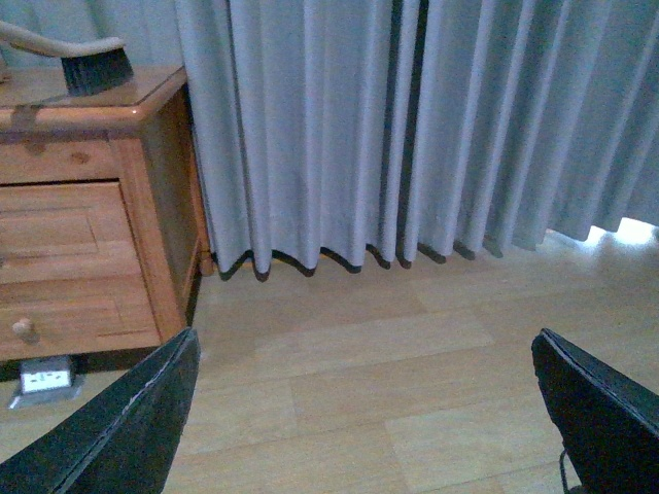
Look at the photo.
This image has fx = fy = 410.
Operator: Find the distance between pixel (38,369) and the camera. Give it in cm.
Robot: 74.0 cm
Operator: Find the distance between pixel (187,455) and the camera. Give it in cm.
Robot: 68.5 cm
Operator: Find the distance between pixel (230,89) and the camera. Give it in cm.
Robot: 84.3 cm
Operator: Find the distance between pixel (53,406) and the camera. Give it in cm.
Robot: 72.3 cm
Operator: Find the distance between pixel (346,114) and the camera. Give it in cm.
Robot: 88.5 cm
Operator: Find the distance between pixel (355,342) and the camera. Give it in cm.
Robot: 91.9 cm
